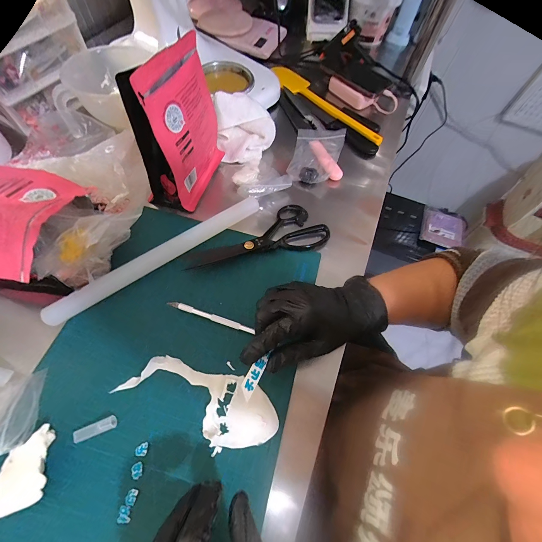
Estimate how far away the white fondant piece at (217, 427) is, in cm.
31.3
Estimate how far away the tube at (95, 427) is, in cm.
28.8
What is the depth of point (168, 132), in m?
0.364
